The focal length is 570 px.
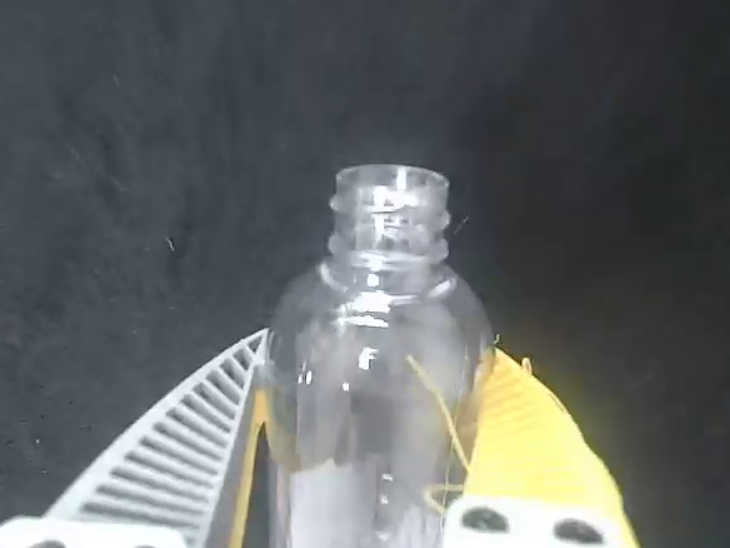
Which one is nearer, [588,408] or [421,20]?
[421,20]

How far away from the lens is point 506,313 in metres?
0.162

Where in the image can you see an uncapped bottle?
[386, 262]

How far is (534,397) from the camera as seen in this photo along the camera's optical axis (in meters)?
0.110

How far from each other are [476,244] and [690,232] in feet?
0.181

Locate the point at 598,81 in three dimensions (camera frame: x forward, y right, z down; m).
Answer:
(0.137, 0.056, -0.046)

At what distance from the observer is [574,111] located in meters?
0.140

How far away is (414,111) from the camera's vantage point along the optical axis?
141mm

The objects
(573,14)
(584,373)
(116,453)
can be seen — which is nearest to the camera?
(116,453)

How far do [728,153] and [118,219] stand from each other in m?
0.159

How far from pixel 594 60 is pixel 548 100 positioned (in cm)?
1.3

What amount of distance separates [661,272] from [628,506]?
8.1 centimetres

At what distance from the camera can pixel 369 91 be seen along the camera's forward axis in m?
0.139

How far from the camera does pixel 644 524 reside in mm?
189

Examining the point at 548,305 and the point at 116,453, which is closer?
the point at 116,453

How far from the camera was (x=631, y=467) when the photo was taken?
18.1 cm

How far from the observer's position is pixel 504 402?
11.0 cm

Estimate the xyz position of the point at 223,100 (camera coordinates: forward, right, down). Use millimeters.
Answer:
(141, -35, -43)
